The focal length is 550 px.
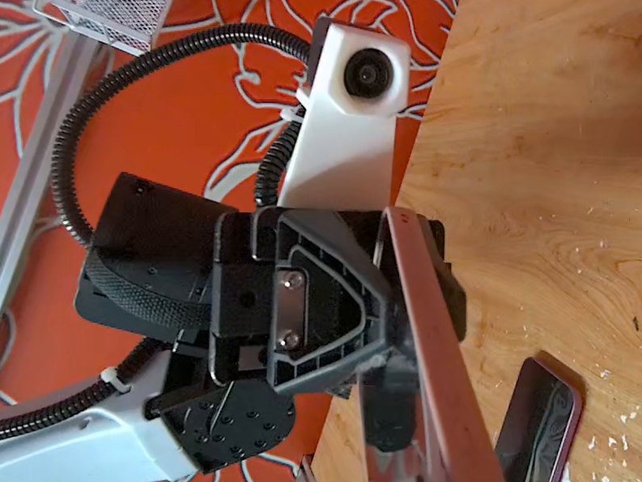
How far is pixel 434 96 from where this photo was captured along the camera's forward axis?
2.565 ft

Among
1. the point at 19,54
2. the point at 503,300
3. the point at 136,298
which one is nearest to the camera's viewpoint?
the point at 136,298

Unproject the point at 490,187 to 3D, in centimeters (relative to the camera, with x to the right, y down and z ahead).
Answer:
(18.2, -5.4, 56.2)

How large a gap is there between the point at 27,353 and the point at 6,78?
0.303m

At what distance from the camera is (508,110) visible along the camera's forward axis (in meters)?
0.571

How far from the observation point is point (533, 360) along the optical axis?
0.412m

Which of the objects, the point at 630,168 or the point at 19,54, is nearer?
the point at 630,168

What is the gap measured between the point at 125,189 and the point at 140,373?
0.108 metres

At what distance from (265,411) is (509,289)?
25.6cm

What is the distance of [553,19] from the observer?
527mm

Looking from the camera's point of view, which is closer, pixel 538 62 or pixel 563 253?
pixel 563 253

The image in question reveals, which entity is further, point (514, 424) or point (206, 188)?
point (206, 188)

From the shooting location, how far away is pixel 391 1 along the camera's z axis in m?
0.821

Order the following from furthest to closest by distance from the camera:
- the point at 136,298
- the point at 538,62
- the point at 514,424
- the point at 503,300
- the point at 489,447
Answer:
the point at 538,62, the point at 503,300, the point at 514,424, the point at 136,298, the point at 489,447

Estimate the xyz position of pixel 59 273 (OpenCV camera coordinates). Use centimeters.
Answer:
(-29.6, 3.3, 78.3)

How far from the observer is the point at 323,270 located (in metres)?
0.201

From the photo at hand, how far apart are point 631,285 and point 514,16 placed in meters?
0.396

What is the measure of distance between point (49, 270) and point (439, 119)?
1.669 ft

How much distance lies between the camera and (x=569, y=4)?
505 mm

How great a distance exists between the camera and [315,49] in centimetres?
22.8

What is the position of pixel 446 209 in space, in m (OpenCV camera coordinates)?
(0.153, -0.036, 0.649)

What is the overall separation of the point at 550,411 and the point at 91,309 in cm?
29.3

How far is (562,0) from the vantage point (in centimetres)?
52.0
